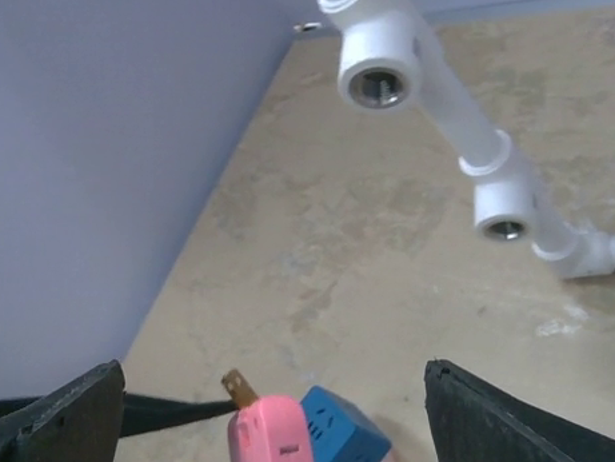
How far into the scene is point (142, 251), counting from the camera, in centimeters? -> 83.0 centimeters or so.
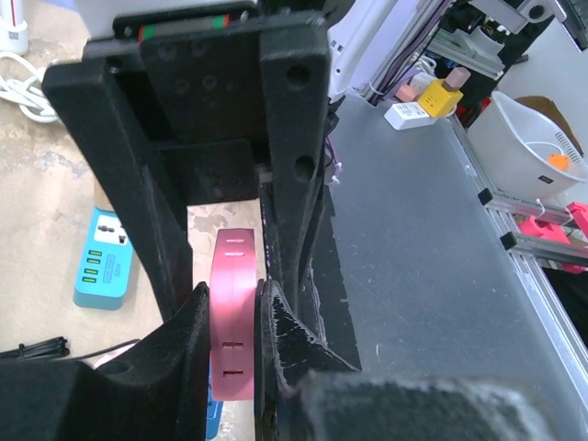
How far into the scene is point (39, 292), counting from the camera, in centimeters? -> 37.0 centimeters or so.
